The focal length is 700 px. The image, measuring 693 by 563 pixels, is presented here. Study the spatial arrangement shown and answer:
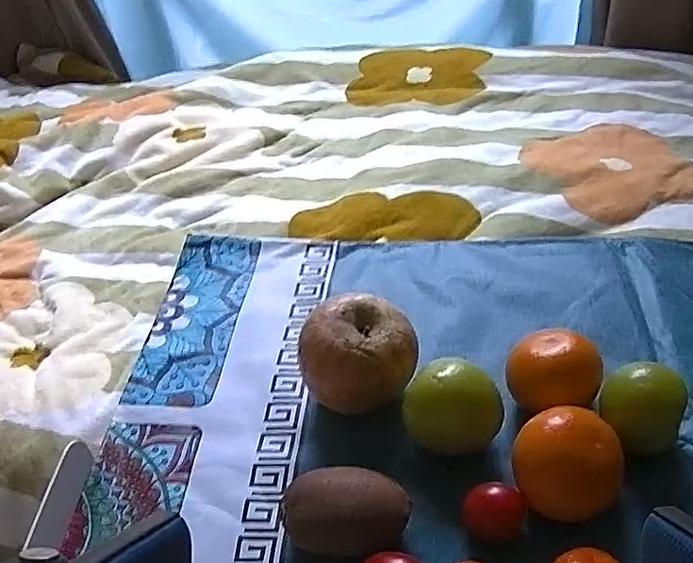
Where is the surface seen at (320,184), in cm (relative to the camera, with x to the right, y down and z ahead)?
(-4.2, -14.9, 107.5)

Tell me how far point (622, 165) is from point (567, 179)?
106mm

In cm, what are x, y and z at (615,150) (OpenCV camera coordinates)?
(42.4, -21.7, 105.7)

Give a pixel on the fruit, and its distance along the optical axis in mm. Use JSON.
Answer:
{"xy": [457, 439], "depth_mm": 375}

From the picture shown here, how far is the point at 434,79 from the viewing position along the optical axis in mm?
1315

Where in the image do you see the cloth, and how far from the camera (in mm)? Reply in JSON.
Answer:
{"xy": [665, 289], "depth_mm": 496}

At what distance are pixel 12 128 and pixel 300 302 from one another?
104.0 cm

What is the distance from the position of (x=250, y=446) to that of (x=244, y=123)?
926mm

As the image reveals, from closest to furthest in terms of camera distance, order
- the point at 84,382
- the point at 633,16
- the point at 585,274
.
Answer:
the point at 585,274 → the point at 84,382 → the point at 633,16

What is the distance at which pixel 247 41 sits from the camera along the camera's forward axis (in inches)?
69.10

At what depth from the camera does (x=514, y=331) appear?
18.83 inches

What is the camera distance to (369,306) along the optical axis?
42.3cm

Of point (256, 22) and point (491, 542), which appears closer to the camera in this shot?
point (491, 542)

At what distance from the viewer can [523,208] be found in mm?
950

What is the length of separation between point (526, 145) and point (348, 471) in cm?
85.0

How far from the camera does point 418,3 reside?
1678mm

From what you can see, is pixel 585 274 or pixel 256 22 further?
pixel 256 22

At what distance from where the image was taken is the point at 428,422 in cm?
37.7

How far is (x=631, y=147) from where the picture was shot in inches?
41.74
